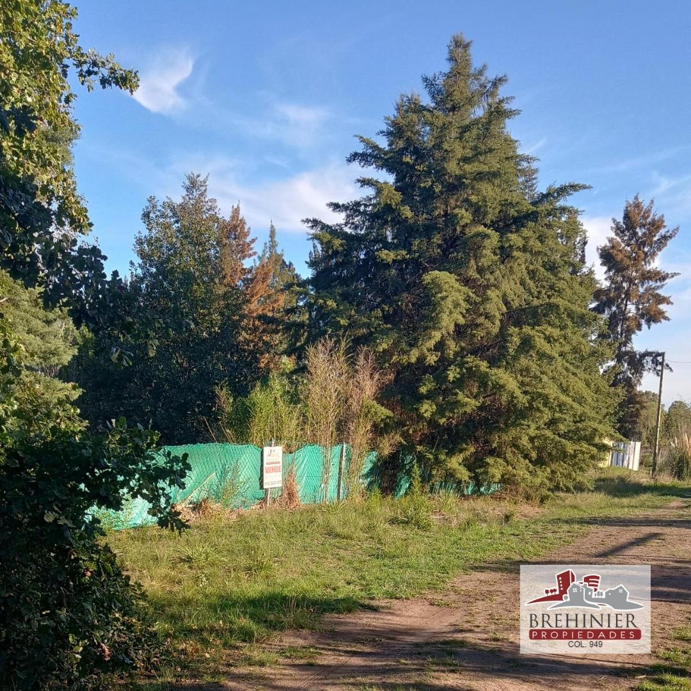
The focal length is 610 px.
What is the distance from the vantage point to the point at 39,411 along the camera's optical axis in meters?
4.66

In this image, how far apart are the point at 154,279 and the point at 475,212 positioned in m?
11.4

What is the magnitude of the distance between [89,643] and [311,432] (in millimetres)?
10350

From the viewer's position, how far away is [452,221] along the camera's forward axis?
18.7 m

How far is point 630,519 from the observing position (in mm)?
15062

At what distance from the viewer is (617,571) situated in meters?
8.47

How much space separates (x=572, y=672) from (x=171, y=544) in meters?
6.15

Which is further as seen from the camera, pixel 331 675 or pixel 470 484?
pixel 470 484

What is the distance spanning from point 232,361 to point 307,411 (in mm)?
7925

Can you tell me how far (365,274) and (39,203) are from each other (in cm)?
1666

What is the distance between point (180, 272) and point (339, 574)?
50.0 ft

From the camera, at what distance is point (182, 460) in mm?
4156

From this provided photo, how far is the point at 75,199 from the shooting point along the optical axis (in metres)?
6.10

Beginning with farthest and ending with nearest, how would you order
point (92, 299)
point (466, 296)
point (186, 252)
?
point (186, 252) → point (466, 296) → point (92, 299)

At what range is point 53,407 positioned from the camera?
4738 mm

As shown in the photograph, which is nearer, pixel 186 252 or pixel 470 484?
pixel 470 484

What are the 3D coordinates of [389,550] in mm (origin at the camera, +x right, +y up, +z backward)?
(716, -3348, -9883)

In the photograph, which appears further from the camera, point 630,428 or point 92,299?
point 630,428

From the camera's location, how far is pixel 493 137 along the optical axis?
2042 centimetres

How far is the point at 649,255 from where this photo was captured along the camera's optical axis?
3947 centimetres

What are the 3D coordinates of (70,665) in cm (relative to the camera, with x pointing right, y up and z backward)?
(-192, -224, -424)

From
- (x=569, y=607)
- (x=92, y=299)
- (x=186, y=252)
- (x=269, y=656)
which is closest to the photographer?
(x=92, y=299)

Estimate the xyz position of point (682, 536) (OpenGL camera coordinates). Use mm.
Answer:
(6800, -3855, -12219)
